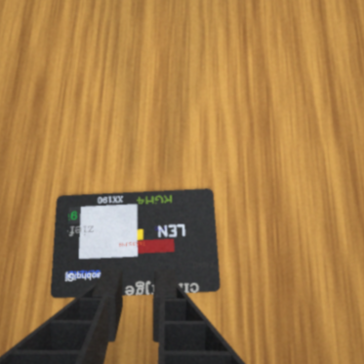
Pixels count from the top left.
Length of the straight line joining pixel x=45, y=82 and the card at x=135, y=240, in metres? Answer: Roughly 0.114 m.
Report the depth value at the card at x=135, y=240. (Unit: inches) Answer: Roughly 7.7 in.
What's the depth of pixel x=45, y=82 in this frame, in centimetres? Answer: Roughly 22.8 cm.
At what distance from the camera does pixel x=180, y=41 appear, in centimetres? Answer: Roughly 23.6 cm.
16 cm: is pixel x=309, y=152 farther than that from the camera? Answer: Yes.
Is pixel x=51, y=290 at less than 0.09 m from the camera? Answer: No.
